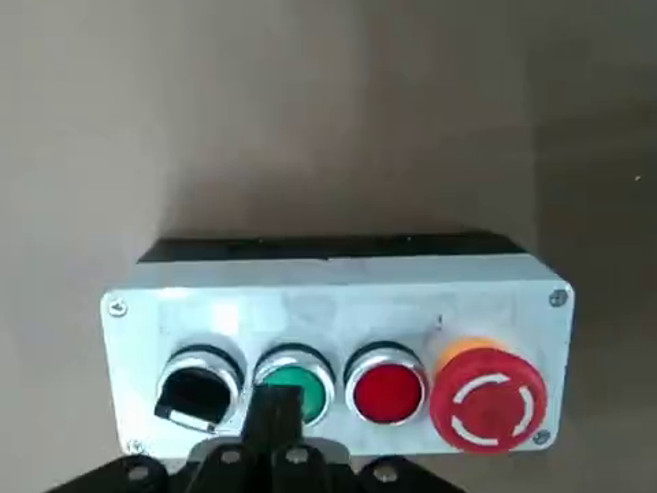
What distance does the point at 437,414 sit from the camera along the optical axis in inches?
7.02

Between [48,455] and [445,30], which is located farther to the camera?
[48,455]

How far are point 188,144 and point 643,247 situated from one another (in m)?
0.22

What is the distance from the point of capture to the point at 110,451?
278 millimetres

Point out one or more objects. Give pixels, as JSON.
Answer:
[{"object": "green button", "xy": [312, 389]}]

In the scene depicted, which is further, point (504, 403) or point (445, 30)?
point (445, 30)

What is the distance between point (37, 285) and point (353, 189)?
159 mm

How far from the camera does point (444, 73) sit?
0.761ft

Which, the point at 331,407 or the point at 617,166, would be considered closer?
the point at 331,407

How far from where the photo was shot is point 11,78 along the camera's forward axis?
0.735 feet

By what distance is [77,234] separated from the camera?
24.4 cm

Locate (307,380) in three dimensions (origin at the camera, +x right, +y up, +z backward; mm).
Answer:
(-7, -46, -184)

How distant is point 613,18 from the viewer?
229 mm

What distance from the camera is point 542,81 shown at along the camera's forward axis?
0.770ft

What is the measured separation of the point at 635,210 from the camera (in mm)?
253

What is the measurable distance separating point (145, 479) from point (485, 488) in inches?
9.54

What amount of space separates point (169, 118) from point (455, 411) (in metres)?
0.17

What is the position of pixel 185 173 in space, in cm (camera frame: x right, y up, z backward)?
(-6.5, 3.3, -23.9)
